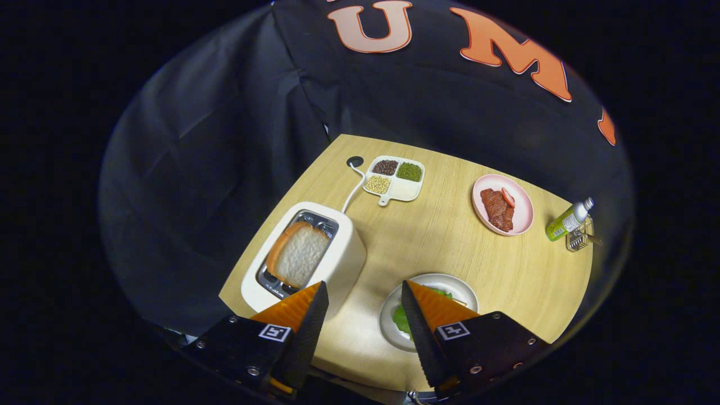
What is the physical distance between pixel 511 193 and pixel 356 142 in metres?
0.571

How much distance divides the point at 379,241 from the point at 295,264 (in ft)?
0.750

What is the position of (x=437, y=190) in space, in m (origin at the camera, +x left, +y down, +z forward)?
(-0.198, -0.059, 0.474)

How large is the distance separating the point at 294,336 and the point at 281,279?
0.162 m

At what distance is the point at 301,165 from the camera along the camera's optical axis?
94.3 cm

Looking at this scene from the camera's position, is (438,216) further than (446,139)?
No

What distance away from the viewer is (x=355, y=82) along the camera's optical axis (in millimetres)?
606

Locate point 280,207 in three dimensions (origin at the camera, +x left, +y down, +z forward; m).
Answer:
(0.255, -0.007, 0.514)

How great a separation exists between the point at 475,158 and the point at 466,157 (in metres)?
0.040

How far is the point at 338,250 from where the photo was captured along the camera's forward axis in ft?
0.782

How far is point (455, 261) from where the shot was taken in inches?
14.05

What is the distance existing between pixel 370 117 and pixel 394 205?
585mm

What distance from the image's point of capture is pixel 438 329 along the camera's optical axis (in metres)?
0.064

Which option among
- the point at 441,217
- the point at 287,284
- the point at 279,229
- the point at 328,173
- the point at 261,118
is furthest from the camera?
the point at 261,118

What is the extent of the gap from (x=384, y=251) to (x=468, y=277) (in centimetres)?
20.2

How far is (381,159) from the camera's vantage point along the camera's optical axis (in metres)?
0.555

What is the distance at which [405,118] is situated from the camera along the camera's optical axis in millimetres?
662

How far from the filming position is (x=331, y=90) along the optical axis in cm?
68.6

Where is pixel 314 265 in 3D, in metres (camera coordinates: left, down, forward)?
(0.066, 0.084, 0.227)

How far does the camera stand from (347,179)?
540 millimetres

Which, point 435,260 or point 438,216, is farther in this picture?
point 438,216

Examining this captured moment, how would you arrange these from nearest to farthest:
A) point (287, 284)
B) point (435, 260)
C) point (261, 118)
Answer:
point (287, 284), point (435, 260), point (261, 118)

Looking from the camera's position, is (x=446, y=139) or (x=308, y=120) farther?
(x=308, y=120)
